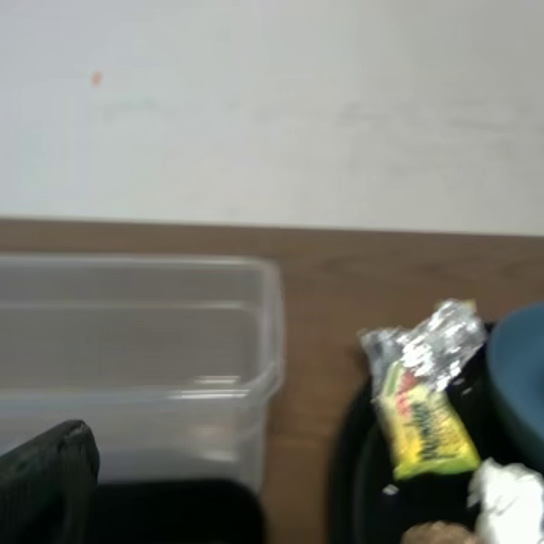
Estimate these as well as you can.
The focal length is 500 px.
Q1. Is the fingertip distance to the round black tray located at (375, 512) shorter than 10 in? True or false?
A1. True

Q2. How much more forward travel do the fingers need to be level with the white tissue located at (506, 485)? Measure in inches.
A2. About 4 in

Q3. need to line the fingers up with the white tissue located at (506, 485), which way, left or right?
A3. Right

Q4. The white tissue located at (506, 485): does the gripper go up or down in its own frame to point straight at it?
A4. Down

